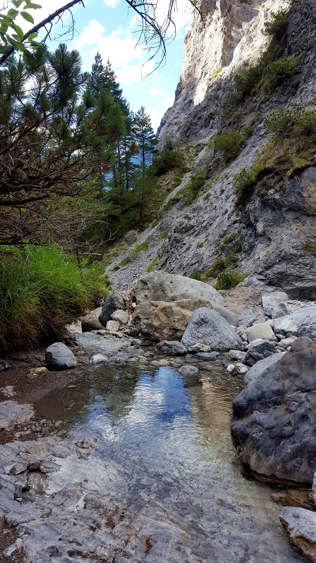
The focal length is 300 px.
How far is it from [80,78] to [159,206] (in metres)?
28.8

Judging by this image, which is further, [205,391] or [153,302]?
[153,302]

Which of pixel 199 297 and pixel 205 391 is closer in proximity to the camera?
pixel 205 391

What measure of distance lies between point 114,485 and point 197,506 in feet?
2.22

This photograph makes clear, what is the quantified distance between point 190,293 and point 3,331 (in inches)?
252

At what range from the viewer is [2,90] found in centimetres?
369

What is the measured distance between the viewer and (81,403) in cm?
403

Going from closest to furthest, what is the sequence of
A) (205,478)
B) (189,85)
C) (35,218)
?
(205,478), (35,218), (189,85)

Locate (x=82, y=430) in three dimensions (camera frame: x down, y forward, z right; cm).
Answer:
(161, 329, -82)

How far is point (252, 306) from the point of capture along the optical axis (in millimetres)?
9477

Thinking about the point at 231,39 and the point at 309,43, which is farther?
the point at 231,39

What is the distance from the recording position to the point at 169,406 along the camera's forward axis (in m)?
4.10

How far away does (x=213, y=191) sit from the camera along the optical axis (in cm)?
2084

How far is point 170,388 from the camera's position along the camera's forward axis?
4727 millimetres

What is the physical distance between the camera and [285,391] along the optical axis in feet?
9.50

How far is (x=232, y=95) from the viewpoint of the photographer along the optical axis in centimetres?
2420

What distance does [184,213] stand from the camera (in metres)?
22.4

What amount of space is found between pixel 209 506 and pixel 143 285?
332 inches

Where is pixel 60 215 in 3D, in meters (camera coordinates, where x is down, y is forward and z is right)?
(-0.72, 3.38, -1.08)

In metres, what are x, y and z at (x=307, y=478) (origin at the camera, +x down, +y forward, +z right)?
(1.54, 2.38, 1.16)

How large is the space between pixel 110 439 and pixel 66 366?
2337 mm

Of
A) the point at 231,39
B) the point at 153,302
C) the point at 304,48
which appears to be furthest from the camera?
the point at 231,39

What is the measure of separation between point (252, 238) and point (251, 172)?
128 inches
